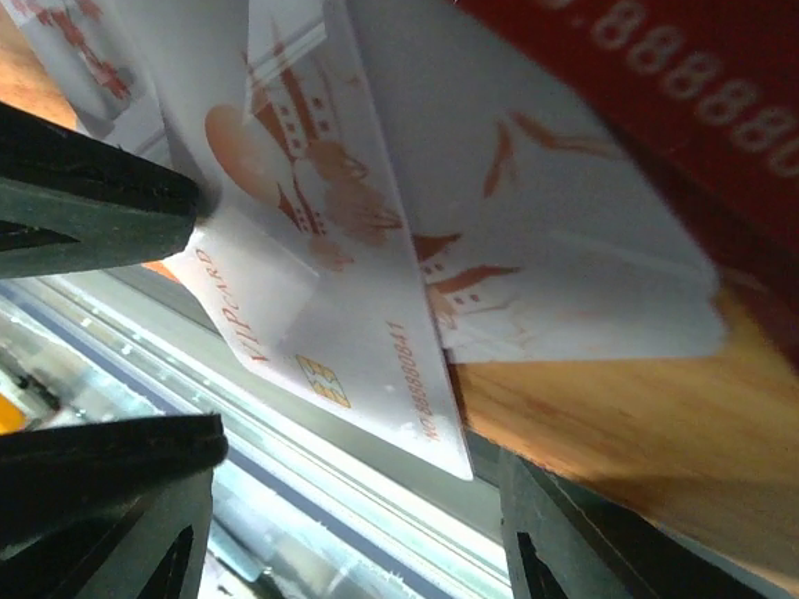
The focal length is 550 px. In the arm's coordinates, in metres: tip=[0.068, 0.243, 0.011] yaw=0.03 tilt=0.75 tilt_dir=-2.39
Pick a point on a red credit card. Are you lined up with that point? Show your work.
Red credit card: pixel (671, 32)
Where the gripper would land if lowered vertically: (373, 432)
Offset right in the image ≈ 0.016 m
Offset up in the image ≈ 0.081 m
Image right, in the arm's axes = (cos(yaw), sin(yaw)) = (cos(0.03), sin(0.03)) = (1.000, 0.030)
Image up, in the arm's axes = (-sin(yaw), cos(yaw)) = (-0.030, 1.000)
Move = offset right · image right + offset up · image up = 0.016 · (1.000, 0.030) + 0.081 · (-0.030, 1.000) = (0.014, 0.081) m
Target = tip + move = (0.068, 0.243) + (0.014, 0.081) = (0.082, 0.324) m
Length of the move = √(0.014² + 0.081²) = 0.082 m
Lined up (within 0.02 m)? 0.082 ≥ 0.02, so no
